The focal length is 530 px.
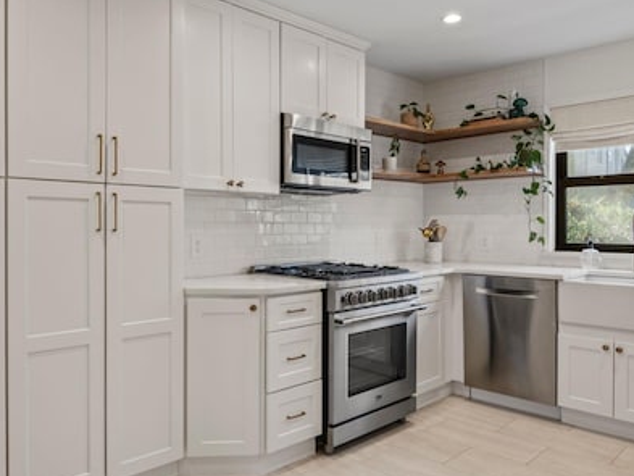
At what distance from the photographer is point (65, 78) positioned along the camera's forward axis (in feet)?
7.15

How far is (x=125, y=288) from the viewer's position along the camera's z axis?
7.79ft

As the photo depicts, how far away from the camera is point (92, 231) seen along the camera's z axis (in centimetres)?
226

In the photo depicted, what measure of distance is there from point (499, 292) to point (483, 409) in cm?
82

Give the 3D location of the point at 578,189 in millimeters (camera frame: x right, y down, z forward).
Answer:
(1986, -370, 4234)

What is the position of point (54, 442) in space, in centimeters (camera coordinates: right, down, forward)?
(-110, 85, 216)

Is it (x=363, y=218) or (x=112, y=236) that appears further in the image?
(x=363, y=218)

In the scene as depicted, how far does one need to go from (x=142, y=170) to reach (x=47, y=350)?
892 mm

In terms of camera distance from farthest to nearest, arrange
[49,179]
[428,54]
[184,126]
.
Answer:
[428,54] > [184,126] > [49,179]

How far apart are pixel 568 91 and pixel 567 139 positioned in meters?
0.36

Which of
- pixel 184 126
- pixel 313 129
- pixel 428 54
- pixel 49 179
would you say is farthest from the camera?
pixel 428 54

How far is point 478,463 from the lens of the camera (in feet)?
9.58

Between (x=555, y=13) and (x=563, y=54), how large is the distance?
853 mm

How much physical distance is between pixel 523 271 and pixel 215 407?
88.3 inches

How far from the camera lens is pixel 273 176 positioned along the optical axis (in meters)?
3.19

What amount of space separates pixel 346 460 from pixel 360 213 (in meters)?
1.93

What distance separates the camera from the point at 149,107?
97.3 inches

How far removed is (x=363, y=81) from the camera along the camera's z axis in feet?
12.5

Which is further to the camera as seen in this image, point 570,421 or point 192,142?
point 570,421

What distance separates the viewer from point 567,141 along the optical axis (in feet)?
13.7

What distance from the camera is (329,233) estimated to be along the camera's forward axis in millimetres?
3977

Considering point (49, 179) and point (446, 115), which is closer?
point (49, 179)

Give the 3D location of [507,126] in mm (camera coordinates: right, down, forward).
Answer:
(1453, -856, 4219)
